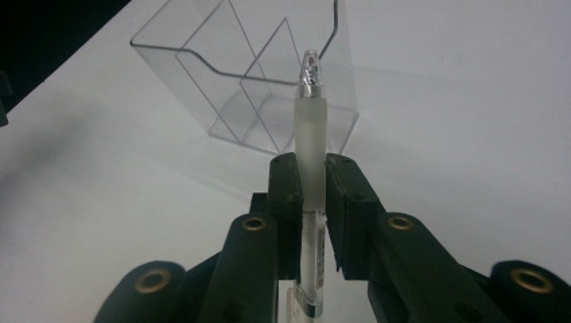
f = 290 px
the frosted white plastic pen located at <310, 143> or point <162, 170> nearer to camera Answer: the frosted white plastic pen located at <310, 143>
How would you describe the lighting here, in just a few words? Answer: Dim, with soft shadows
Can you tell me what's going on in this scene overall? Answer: A black gripper is holding a pen with a translucent, frosted grip and a shiny silver tip. Behind it, a clear divided container sits on a plain, pale surface, and there is a dark area in the upper left corner.
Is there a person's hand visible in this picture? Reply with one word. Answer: No
